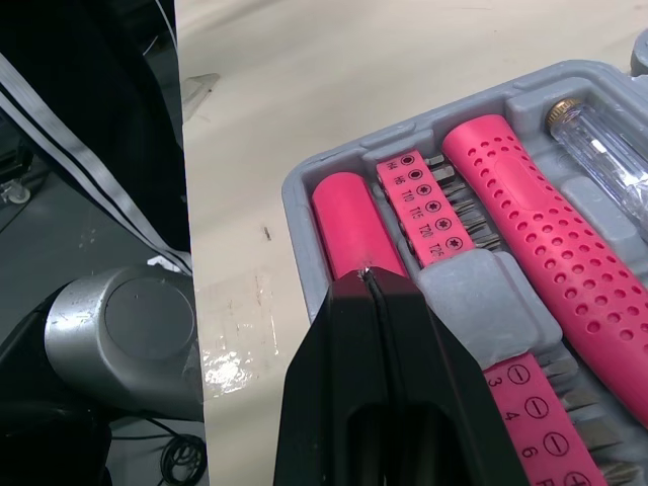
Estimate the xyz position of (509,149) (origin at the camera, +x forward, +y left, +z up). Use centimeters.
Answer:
(13.0, -6.0, 3.0)

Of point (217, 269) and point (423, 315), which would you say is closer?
point (423, 315)

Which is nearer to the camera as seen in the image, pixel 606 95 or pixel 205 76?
pixel 606 95

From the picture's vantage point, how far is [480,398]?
0.198 ft

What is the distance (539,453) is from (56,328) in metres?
0.257

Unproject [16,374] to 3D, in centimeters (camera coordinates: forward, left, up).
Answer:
(21.9, 16.9, -7.3)

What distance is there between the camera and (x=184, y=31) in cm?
29.3

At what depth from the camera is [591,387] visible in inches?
3.76

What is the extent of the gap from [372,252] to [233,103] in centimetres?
14.7

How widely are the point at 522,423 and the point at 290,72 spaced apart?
7.97 inches

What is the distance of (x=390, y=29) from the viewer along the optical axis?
0.221m

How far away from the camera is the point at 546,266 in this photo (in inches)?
4.26

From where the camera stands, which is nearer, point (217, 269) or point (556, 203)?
point (556, 203)

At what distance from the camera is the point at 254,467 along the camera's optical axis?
11.4 centimetres

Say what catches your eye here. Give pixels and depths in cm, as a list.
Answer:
- bit strip [425,203]: 12.9 cm
- pink handle [345,218]: 12.8 cm

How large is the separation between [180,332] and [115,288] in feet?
0.158

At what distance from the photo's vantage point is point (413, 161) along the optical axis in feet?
0.460

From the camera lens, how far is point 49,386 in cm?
22.5
